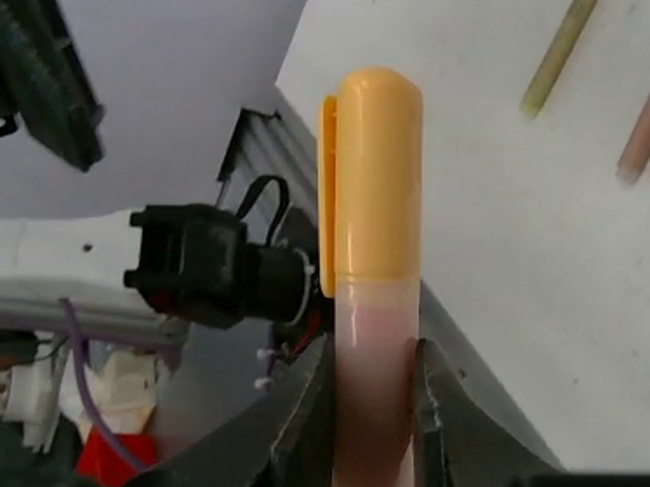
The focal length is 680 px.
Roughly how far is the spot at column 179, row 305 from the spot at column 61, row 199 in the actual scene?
0.376 m.
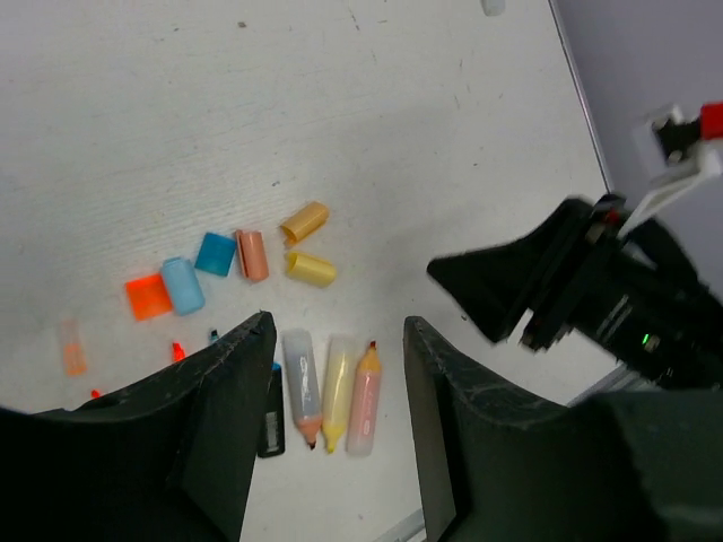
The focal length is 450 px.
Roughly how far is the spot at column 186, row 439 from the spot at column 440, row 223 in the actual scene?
0.407 m.
